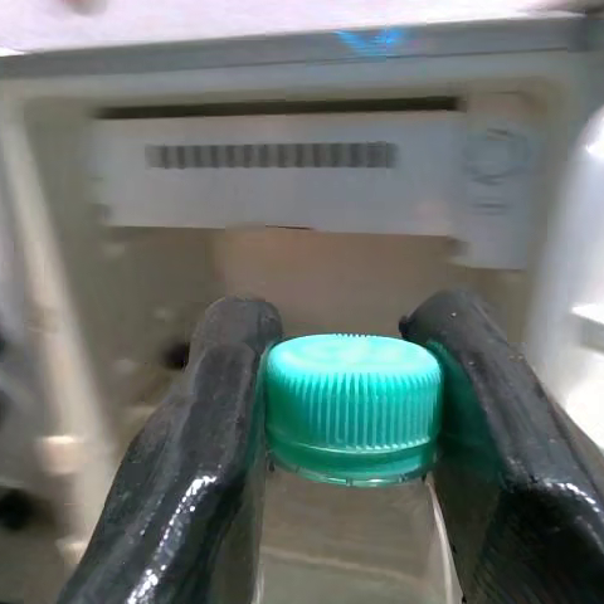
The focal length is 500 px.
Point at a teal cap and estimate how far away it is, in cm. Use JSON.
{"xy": [351, 404], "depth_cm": 7.1}
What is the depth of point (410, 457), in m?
0.074
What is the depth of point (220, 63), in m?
0.352
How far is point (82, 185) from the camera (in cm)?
43.4
